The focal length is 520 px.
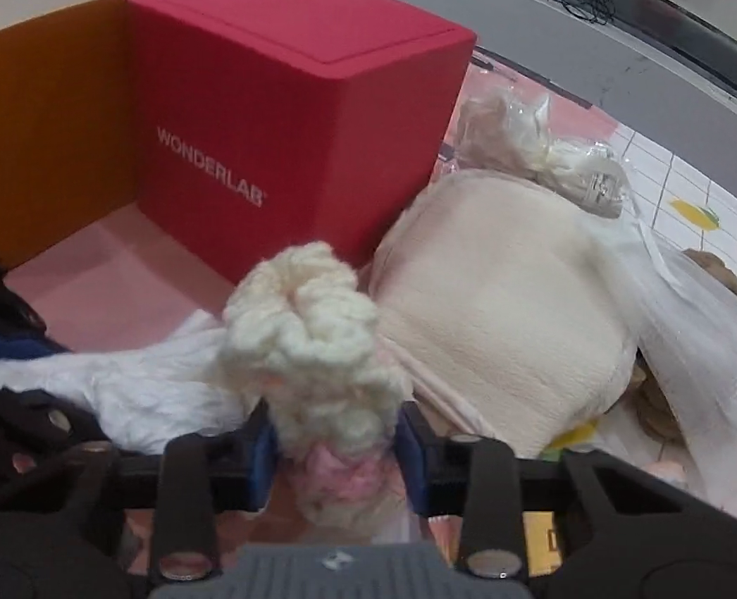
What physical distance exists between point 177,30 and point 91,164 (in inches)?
3.75

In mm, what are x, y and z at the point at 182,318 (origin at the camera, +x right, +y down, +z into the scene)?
(-79, 9, 217)

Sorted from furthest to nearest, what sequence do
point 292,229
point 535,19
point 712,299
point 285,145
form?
point 535,19, point 712,299, point 292,229, point 285,145

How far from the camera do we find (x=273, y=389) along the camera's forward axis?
0.125 meters

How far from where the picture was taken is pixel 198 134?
0.195 m

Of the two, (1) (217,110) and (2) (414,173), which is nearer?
(1) (217,110)

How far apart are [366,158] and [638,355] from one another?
145mm

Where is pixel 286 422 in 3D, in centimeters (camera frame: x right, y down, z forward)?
(-1.9, 2.9, 12.1)

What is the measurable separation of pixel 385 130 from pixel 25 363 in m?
0.153

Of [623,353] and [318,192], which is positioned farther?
[623,353]

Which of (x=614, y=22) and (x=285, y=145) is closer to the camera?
(x=285, y=145)

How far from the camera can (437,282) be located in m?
0.215

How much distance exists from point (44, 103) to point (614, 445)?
29.8cm

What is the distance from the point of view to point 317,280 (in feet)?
0.454

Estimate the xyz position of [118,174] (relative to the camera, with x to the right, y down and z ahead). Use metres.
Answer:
(-0.128, -0.064, 0.244)

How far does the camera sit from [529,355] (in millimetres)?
197

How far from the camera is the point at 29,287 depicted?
0.699 ft

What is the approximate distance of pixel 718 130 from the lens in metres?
1.262

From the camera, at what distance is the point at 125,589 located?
0.164ft

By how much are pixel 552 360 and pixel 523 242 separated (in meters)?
0.061

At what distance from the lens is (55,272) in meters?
0.221

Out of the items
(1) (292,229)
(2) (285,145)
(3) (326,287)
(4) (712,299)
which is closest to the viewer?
(3) (326,287)

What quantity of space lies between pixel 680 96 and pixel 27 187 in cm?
163.5
